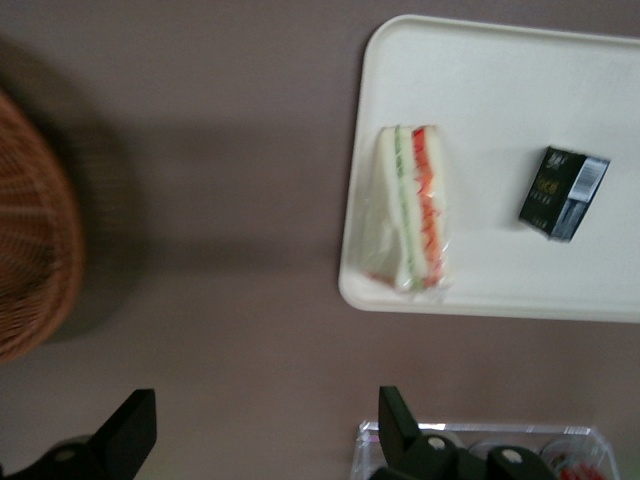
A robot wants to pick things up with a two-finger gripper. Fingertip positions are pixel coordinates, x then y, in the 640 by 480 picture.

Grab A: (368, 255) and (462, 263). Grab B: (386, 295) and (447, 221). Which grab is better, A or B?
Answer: A

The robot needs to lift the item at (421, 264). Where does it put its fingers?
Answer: [[360, 276], [463, 280]]

